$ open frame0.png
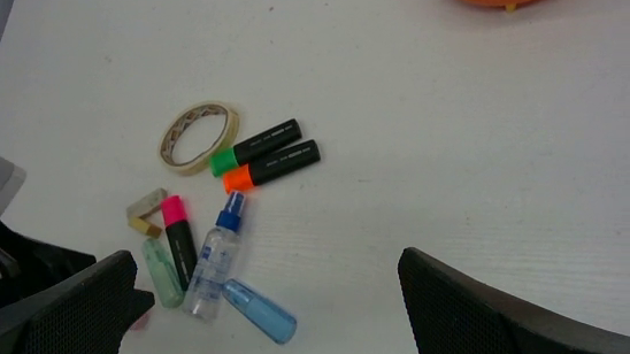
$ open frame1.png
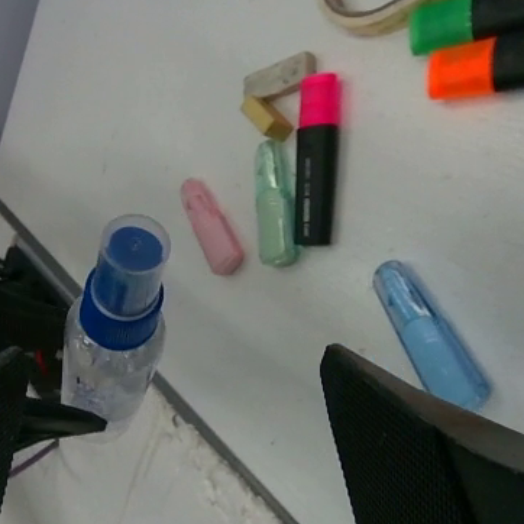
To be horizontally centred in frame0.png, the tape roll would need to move right.
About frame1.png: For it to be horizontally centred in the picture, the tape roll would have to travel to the left.
